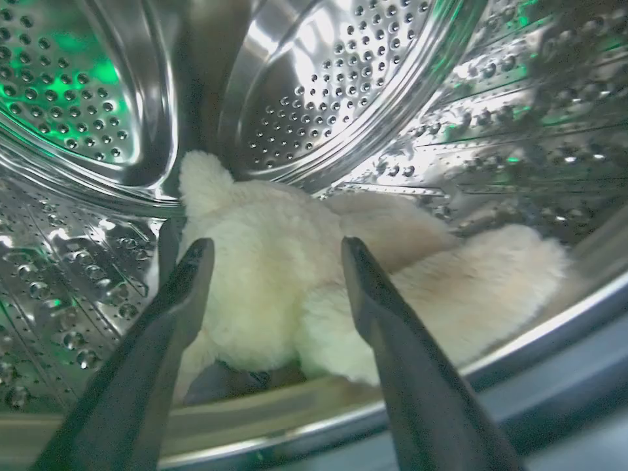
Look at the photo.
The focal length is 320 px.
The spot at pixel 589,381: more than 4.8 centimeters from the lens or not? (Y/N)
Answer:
Y
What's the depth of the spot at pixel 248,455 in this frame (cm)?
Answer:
11.6 centimeters
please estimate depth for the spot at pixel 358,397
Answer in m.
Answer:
0.125 meters
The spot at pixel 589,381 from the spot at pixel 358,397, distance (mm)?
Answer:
81 millimeters
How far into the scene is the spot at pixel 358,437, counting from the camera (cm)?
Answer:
12.4 centimeters
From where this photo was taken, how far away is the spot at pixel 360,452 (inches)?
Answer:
4.8 inches
